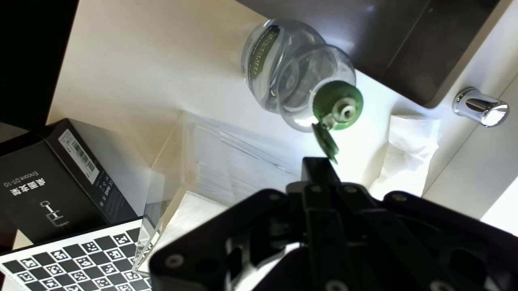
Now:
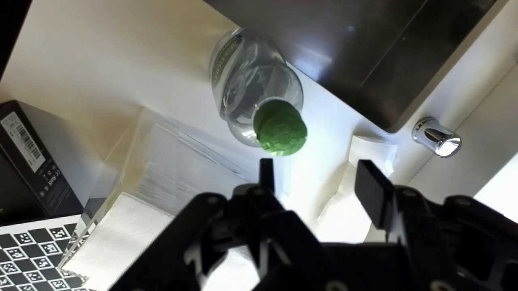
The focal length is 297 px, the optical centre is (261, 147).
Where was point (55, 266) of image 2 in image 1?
[120, 271]
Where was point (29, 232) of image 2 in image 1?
[95, 240]
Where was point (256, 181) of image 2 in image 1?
[300, 173]
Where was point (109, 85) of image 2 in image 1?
[150, 93]
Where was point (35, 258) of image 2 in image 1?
[101, 264]
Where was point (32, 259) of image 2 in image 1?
[99, 266]
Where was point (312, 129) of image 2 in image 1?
hidden
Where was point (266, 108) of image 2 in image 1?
[325, 90]
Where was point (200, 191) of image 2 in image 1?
[251, 186]
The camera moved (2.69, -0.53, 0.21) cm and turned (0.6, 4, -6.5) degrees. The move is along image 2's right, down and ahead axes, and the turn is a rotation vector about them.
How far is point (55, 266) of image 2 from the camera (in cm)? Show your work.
Same point in image 1: (120, 271)
Lens distortion: small
Without the rotation = (120, 271) rotated by (-0.6, -4, 6.5) degrees = (79, 261)
Parallax in x = 79 - 55 = 24 px
Pixels from centre = 79 - 261 = -182 px
Depth = (focal length · move right - pixels from centre · move ahead) / parallax = (297 · 2.69 - (-182) · 0.21) / 24 = (798.93 - (-38.22)) / 24 = 837.15 / 24 = 34.9 cm
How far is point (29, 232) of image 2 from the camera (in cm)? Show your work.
Same point in image 1: (95, 240)
Lens distortion: small
Without the rotation = (95, 240) rotated by (-0.6, -4, 6.5) degrees = (56, 226)
Parallax in x = 56 - 29 = 27 px
Pixels from centre = 56 - 261 = -205 px
Depth = (focal length · move right - pixels from centre · move ahead) / parallax = (297 · 2.69 - (-205) · 0.21) / 27 = (798.93 - (-43.05)) / 27 = 841.98 / 27 = 31.2 cm
